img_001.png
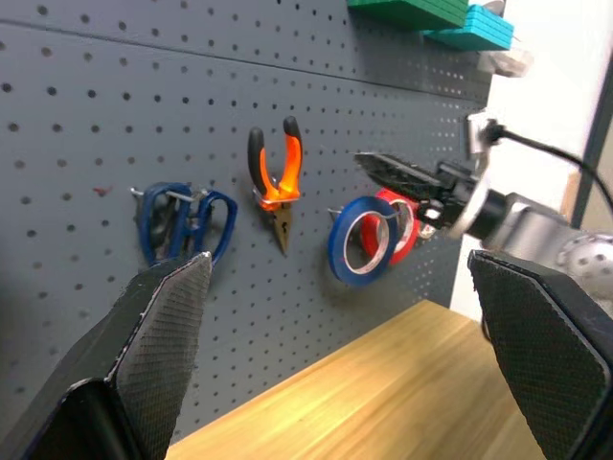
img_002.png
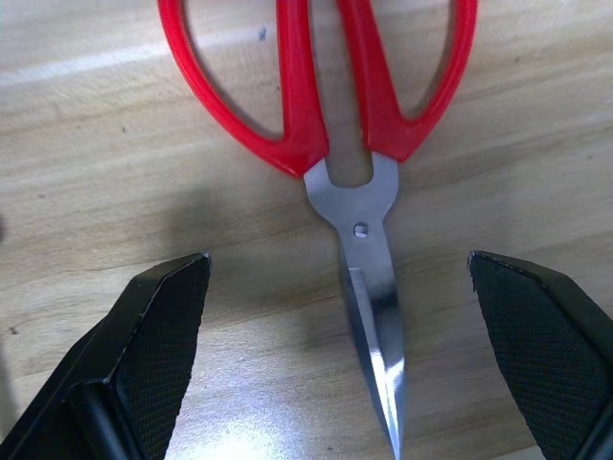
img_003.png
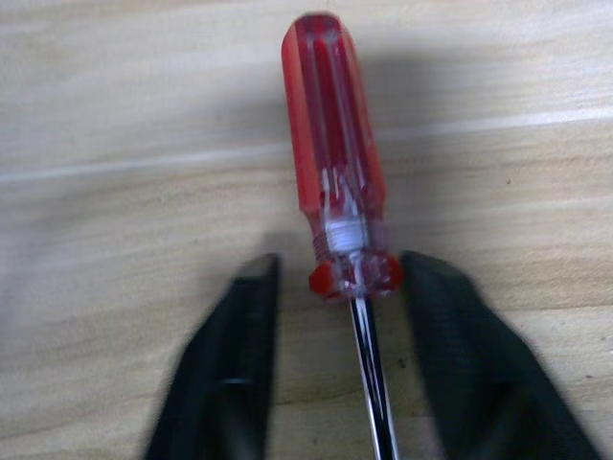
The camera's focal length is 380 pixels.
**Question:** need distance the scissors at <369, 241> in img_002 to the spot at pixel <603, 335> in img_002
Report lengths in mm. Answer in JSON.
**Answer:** {"answer_mm": 60}

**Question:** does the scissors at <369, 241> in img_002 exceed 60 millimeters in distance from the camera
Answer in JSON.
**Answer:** {"answer": true}

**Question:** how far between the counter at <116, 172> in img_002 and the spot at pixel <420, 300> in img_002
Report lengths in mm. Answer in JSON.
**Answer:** {"answer_mm": 102}

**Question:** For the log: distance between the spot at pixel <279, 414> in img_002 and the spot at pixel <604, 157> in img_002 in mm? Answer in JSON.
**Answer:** {"answer_mm": 135}

